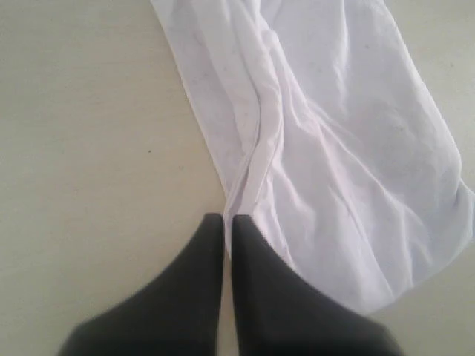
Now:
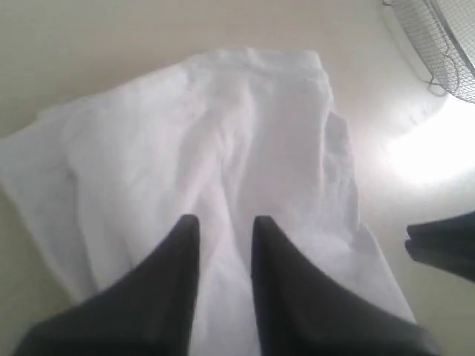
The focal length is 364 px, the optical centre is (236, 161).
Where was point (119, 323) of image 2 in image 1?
on the gripper
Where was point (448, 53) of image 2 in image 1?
out of view
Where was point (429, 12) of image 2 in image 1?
out of view
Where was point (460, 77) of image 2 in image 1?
out of view
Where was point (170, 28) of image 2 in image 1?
out of view
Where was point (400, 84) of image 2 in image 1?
out of view
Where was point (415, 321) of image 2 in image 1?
on the gripper
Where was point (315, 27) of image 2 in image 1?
out of view
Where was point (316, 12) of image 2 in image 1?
out of view
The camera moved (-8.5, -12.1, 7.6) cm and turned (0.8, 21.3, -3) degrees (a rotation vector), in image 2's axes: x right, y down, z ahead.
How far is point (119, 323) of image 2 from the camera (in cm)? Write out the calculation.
Same point in image 1: it moves with the camera, so can't triangulate
Depth by eye ≈ 6.4 cm
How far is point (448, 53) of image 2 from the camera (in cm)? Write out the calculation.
Same point in image 1: out of view, so can't triangulate
Depth by eye ≈ 45.9 cm
